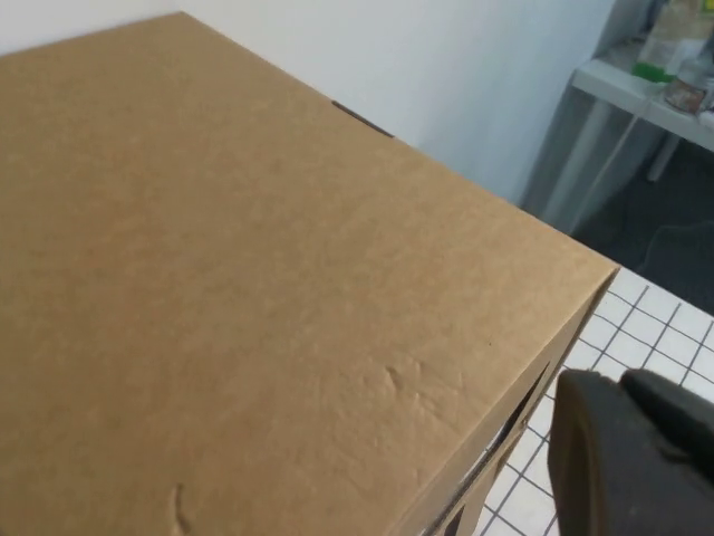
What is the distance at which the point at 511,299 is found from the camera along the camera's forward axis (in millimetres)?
282

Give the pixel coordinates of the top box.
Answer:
(258, 280)

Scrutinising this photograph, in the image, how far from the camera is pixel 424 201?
320mm

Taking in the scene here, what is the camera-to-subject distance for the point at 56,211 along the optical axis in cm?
27.6

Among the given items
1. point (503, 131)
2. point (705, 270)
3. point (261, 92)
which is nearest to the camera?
point (261, 92)

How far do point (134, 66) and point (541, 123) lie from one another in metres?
0.943

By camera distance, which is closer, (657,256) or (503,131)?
(503,131)

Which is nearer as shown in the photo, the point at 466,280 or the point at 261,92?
the point at 466,280

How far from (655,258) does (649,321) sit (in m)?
1.302

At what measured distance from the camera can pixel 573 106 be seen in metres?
1.267

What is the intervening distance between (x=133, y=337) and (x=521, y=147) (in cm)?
102.6

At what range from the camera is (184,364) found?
0.771 feet

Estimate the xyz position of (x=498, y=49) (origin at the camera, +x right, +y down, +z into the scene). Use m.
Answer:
(0.187, -0.286, 0.858)

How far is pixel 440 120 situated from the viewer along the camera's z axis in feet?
2.760

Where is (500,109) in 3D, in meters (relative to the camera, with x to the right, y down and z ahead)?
(0.218, -0.242, 0.985)

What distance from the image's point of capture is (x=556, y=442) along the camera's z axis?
0.115 metres

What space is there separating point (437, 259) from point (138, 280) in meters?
0.124

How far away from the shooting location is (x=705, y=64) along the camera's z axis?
113.7cm
